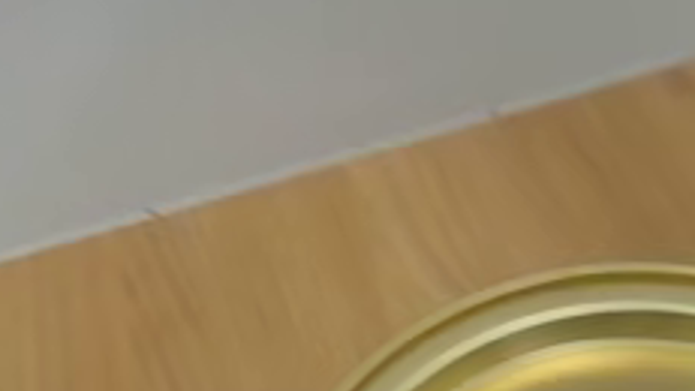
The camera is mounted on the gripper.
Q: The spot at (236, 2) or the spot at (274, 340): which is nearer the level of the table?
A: the spot at (274, 340)
